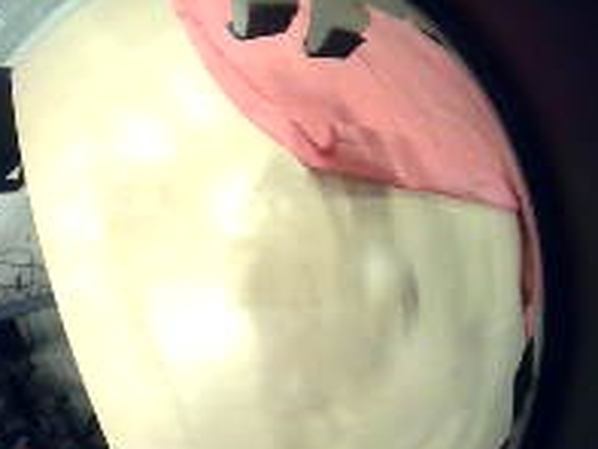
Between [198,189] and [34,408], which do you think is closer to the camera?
[198,189]

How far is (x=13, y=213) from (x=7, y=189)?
1.01 metres

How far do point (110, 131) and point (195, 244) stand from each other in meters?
0.13

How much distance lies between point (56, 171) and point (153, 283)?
0.16 meters

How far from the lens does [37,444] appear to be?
0.19 meters

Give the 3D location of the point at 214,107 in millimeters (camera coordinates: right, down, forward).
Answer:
(-50, -89, 168)

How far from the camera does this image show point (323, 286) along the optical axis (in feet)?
0.53

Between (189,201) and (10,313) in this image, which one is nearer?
(189,201)

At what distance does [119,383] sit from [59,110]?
1.001 ft

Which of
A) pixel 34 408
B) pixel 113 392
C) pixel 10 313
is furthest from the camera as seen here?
pixel 34 408

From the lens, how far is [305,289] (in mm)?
160

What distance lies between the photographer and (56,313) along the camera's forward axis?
0.68 m

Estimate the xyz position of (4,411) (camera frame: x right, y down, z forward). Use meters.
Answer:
(-1.740, 1.210, 0.212)

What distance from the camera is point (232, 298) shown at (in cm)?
15.2

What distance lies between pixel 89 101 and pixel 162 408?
308mm

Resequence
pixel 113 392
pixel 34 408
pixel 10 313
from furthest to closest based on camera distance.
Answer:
1. pixel 34 408
2. pixel 10 313
3. pixel 113 392

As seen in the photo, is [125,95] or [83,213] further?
[125,95]

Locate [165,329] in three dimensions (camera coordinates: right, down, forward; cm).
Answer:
(-9.3, 7.8, 14.0)

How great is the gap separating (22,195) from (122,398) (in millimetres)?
1673

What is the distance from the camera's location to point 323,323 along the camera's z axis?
0.524 feet

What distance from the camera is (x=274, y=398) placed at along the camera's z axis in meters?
0.15

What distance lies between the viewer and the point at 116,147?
0.505ft

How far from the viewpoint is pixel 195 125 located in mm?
164
